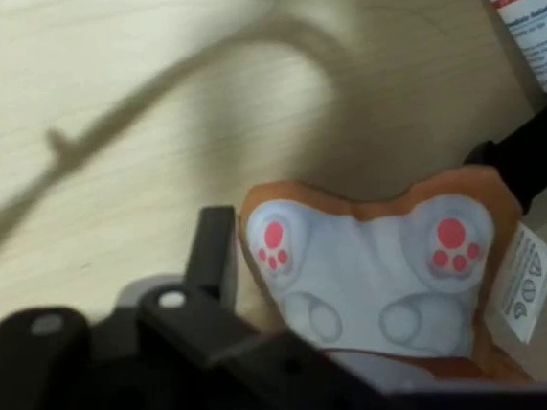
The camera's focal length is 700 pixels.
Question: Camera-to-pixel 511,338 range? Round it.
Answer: 31cm

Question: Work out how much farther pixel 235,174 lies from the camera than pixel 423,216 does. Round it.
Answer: 5cm

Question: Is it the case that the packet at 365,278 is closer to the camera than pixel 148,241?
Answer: yes

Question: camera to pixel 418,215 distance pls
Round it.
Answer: 24cm

